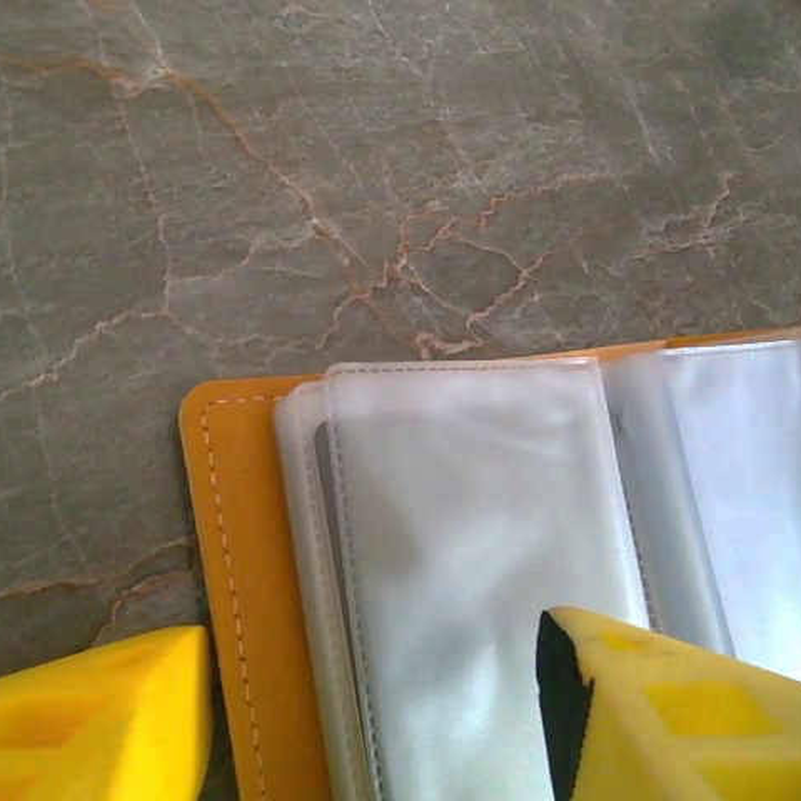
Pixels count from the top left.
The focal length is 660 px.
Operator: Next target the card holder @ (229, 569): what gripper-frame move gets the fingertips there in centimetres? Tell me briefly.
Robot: Approximately 2.2cm to the left, 0.9cm up and 0.6cm forward.
